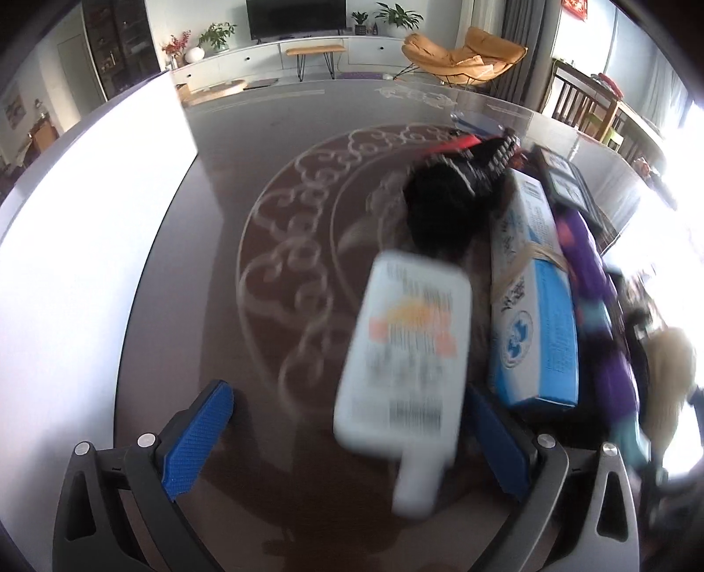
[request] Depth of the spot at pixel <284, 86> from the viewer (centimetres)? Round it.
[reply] 32 centimetres
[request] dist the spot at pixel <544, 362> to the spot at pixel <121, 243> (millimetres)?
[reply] 216 millimetres
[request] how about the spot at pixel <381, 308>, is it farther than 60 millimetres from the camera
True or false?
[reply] true
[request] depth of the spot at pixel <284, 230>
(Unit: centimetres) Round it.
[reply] 16 centimetres
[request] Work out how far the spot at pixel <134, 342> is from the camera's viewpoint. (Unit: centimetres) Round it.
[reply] 12 centimetres
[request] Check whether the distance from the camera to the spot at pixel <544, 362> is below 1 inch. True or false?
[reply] false
